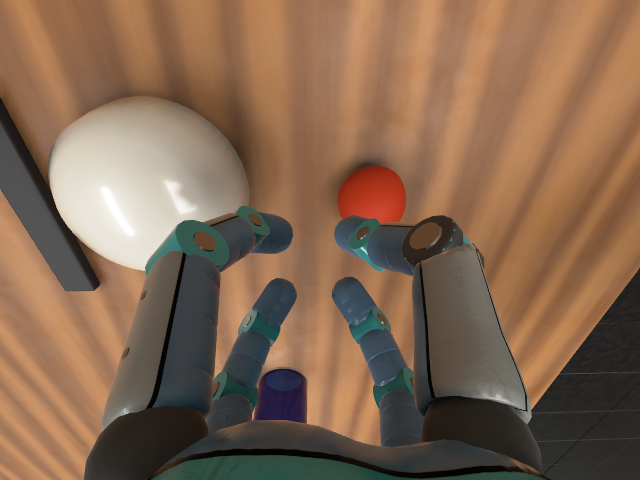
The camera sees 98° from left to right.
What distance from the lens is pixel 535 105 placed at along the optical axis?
0.694ft

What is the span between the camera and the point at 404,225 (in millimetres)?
82

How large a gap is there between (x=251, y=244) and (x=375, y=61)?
6.80 inches

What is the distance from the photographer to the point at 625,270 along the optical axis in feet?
0.99

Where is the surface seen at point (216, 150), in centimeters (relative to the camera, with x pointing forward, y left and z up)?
(19.9, 7.4, 6.4)

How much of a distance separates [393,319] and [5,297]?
0.42m

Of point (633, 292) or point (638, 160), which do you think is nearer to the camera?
point (638, 160)

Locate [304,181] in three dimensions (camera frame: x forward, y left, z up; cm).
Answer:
(23.8, 1.3, 5.0)

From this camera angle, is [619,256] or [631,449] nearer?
[619,256]

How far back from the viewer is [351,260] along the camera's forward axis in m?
0.28

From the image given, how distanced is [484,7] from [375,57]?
7.3 centimetres

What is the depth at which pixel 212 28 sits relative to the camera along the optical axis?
18.1 centimetres

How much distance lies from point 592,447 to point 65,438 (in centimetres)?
386.9

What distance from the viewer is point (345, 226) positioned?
0.11 meters

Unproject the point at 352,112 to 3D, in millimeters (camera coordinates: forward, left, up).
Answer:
(210, -24, 96)

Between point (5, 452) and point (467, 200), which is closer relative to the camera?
point (467, 200)

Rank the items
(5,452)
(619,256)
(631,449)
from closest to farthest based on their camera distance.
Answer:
(619,256), (5,452), (631,449)

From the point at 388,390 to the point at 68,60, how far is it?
0.904 feet

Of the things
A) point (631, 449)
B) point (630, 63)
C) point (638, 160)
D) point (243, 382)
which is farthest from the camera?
point (631, 449)

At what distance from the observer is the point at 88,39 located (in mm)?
182

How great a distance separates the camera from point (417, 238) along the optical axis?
7.2cm

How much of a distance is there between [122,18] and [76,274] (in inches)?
8.77

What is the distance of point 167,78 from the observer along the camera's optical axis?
195mm
